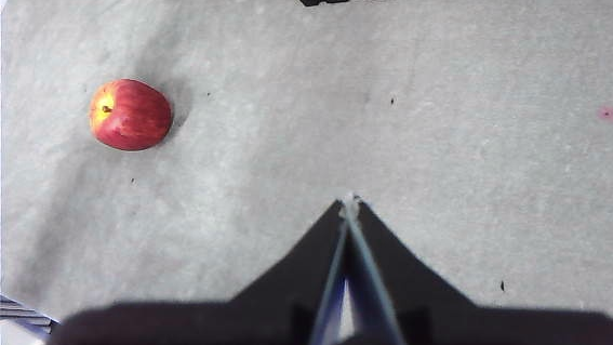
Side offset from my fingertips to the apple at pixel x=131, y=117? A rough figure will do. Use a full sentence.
Taken left-right from the claw, the apple at pixel x=131, y=117 is located 22 cm to the left.
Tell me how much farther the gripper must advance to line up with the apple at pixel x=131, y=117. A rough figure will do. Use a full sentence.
Looking down the gripper's axis, the fingertips are behind the apple at pixel x=131, y=117 by 33 cm.
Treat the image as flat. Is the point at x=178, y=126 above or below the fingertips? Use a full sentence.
In the image, the point at x=178, y=126 is above the fingertips.
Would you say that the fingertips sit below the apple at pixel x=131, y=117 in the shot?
Yes.
